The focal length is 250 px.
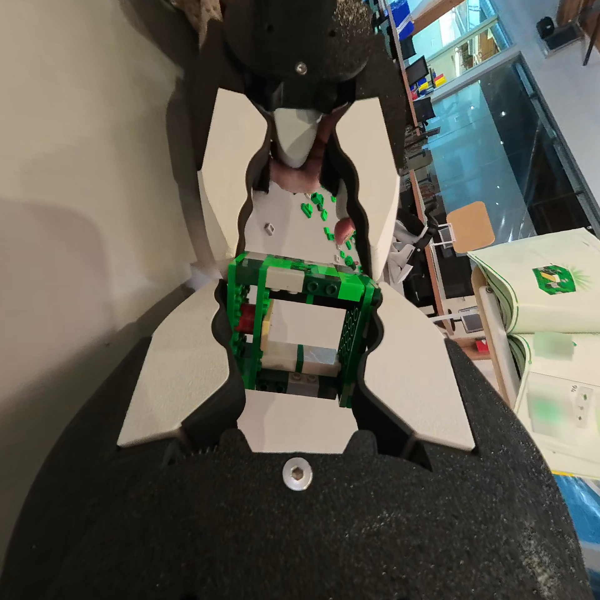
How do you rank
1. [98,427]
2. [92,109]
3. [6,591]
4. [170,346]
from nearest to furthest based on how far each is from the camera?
[6,591]
[98,427]
[170,346]
[92,109]

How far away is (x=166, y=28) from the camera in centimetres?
16.0

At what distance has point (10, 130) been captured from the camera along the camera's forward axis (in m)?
0.090

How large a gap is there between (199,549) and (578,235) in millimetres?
658

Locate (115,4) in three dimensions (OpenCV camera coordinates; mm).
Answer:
(-98, -156, 133)

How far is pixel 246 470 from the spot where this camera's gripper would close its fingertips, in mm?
104

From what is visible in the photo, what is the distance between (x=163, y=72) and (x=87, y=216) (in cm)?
11.3

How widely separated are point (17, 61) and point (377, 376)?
0.173 metres

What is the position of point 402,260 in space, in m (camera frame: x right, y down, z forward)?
(0.230, -0.089, 0.567)

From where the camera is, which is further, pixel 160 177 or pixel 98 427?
pixel 160 177

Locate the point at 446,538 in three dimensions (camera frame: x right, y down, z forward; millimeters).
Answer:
(24, 40, 42)

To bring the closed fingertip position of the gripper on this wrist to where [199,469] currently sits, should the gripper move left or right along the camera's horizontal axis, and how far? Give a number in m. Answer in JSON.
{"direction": "left", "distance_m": 0.020}

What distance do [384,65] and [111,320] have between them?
0.178 meters

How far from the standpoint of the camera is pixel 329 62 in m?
0.122

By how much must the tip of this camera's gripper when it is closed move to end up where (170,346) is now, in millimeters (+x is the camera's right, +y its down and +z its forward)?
(-43, 25, -60)

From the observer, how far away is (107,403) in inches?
2.59

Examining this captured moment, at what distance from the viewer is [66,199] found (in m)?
0.100

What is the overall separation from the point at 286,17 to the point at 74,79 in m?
0.100

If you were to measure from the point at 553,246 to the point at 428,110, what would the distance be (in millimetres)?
3730

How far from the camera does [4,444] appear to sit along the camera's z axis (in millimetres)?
75

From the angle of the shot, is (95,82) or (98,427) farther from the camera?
(95,82)

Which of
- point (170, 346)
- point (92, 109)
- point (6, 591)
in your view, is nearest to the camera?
point (6, 591)

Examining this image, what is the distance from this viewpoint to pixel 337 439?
0.237 meters

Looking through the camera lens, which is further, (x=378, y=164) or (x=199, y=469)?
(x=378, y=164)

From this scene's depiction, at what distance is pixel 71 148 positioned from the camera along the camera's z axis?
0.342 feet

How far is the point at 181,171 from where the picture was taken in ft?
0.487

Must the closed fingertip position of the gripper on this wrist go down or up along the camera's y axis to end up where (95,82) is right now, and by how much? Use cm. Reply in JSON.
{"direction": "up", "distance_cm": 9.2}
